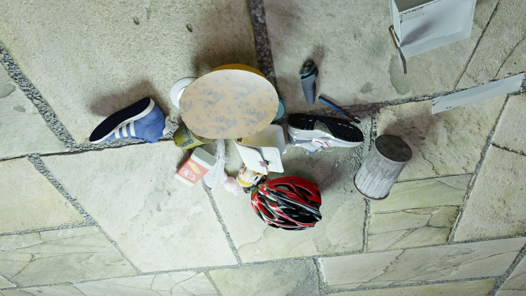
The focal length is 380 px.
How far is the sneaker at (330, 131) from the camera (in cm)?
117.9
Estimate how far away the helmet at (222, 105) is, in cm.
100.3
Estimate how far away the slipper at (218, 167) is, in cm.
123.6
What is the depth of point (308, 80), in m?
1.022
